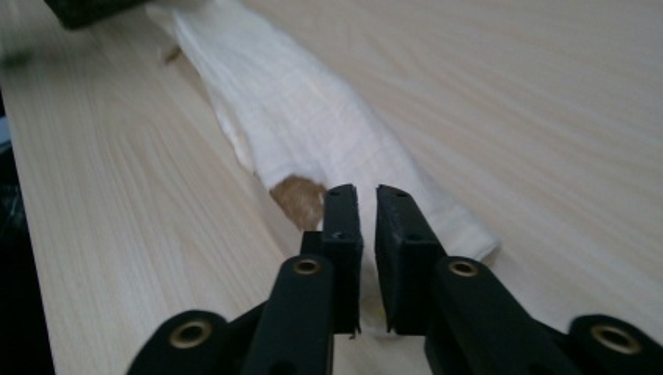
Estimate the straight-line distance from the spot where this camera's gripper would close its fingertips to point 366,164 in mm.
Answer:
54

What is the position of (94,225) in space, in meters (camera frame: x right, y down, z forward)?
(-0.130, 0.021, 0.186)

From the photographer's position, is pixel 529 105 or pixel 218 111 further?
pixel 218 111

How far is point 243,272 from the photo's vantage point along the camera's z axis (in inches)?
6.25

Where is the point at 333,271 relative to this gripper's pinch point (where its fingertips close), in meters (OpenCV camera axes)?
(-0.008, 0.010, -0.045)

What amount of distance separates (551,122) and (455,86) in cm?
5.9

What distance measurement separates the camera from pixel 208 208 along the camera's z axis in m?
0.183

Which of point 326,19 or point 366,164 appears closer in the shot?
point 366,164

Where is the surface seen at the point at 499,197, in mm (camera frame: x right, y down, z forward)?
(83, 5, 166)

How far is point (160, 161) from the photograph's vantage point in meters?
0.209

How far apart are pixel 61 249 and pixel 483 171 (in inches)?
8.93

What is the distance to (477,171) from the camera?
17.7cm

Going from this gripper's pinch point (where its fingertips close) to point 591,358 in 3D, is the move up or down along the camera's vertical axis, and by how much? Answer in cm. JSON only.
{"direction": "down", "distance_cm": 1.8}

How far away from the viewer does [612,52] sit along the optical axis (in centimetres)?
22.0

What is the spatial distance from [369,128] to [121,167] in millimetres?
156

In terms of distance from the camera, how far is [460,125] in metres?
0.197

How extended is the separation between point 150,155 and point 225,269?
4.02 inches

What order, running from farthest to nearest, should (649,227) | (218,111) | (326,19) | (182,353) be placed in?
(326,19) → (218,111) → (649,227) → (182,353)

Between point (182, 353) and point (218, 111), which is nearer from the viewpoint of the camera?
point (182, 353)

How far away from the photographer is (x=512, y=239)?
0.502 feet

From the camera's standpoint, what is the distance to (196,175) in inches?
7.81

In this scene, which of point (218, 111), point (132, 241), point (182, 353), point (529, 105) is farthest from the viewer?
point (218, 111)

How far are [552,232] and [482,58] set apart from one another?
13.4 centimetres

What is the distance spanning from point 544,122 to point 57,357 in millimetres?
268

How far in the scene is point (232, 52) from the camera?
24.3cm

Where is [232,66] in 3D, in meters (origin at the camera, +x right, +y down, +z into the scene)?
(-0.068, -0.083, 0.233)

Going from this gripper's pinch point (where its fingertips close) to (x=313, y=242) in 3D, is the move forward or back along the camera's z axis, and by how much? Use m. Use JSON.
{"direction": "back", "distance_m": 0.026}
